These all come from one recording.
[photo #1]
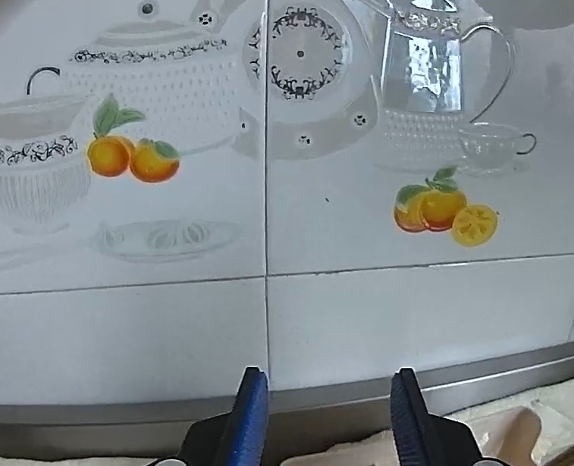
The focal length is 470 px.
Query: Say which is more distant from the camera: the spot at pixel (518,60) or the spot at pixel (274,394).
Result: spot at pixel (274,394)
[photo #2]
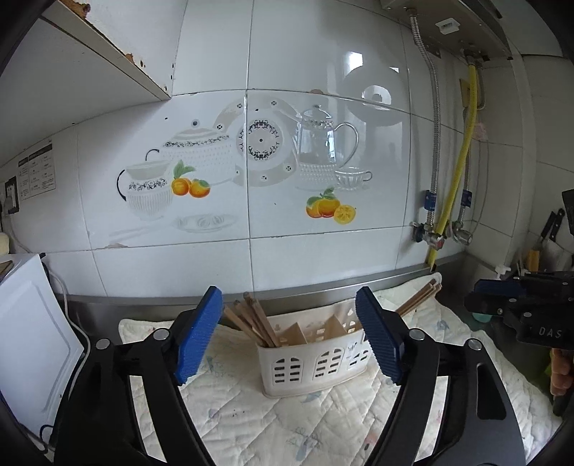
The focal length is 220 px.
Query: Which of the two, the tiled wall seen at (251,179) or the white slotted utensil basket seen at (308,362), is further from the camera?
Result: tiled wall
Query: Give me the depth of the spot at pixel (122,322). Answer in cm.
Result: 32.6
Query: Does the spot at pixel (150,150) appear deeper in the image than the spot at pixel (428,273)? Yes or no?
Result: no
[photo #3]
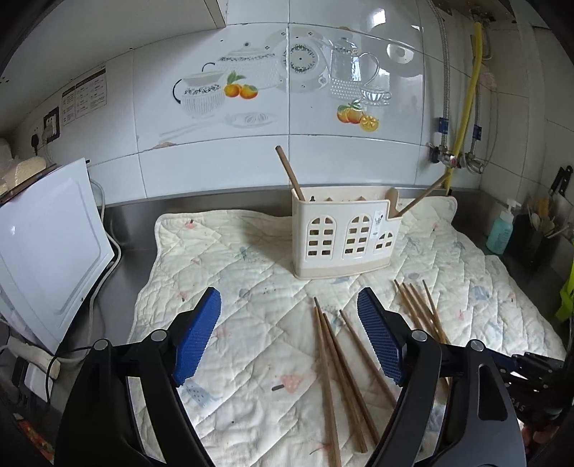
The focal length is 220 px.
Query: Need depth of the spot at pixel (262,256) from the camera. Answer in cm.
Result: 43.0
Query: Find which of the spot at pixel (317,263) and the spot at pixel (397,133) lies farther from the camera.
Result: spot at pixel (397,133)
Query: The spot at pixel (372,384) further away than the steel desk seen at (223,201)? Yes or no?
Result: no
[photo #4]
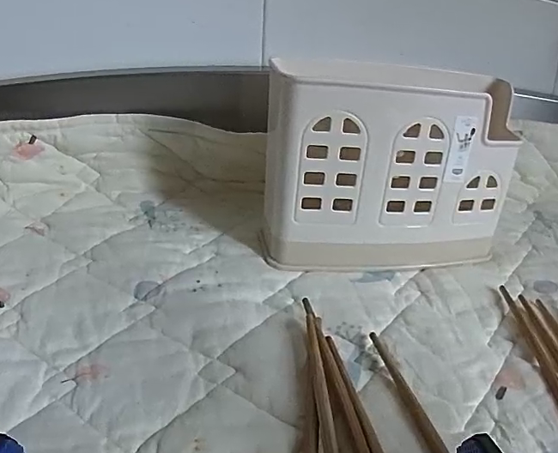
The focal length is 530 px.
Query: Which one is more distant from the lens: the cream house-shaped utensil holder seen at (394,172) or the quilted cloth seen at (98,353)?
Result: cream house-shaped utensil holder
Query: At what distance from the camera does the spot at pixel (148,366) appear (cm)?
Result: 29.0
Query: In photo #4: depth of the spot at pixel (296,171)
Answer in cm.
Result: 35.7
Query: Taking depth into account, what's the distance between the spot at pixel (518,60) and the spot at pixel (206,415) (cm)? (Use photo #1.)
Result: 39.0
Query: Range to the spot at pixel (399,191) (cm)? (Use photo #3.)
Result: 48.6
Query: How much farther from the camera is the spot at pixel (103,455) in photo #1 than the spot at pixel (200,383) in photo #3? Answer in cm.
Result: 14.6
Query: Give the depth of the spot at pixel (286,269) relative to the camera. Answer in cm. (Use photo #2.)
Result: 41.5
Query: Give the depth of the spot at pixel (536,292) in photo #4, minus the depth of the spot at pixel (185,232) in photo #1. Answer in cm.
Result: 5.3
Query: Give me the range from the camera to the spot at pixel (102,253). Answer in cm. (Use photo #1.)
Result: 32.8
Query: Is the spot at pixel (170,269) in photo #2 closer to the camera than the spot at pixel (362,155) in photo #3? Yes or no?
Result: yes
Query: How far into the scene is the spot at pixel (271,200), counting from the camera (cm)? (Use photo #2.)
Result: 36.6
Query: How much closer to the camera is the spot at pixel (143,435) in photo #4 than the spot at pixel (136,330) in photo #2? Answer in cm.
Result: 8.8
